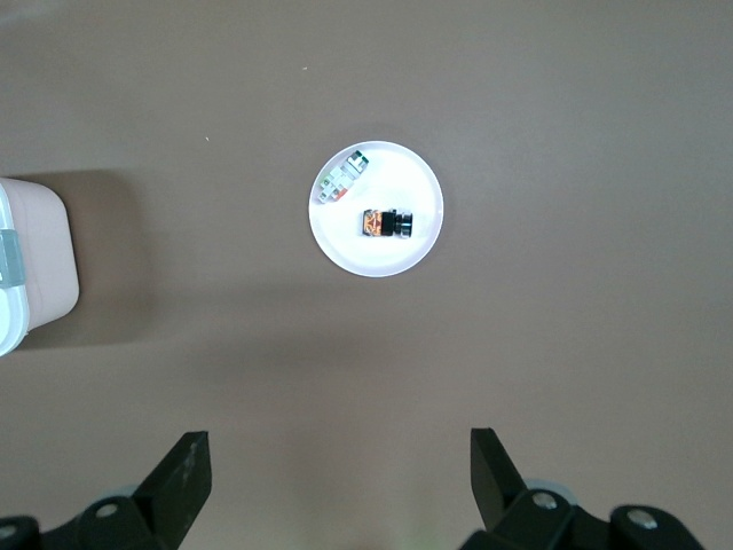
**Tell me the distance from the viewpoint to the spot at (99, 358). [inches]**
26.5 inches.

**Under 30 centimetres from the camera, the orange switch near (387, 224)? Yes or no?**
No.

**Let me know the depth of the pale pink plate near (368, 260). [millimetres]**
632 millimetres.

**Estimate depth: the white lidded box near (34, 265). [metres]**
0.550 metres.

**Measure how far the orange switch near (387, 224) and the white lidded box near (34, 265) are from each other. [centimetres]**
45.2 centimetres.

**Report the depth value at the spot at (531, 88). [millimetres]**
592 millimetres.

